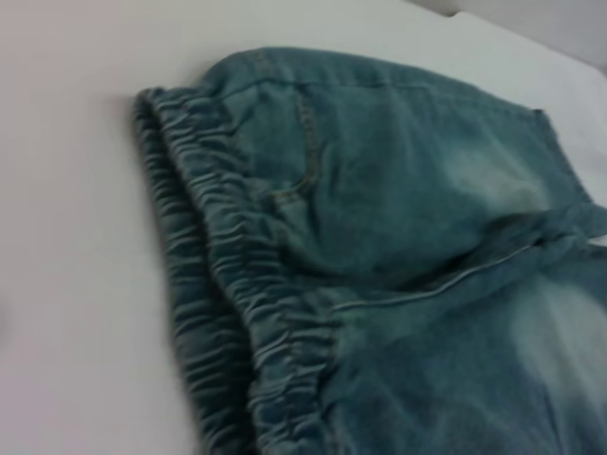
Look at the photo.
camera-to-point at (160, 196) distance = 27.7 centimetres
camera-to-point at (163, 140) distance = 29.1 centimetres
camera-to-point at (362, 100) distance = 42.8 centimetres
camera-to-point at (312, 374) distance = 25.5 centimetres
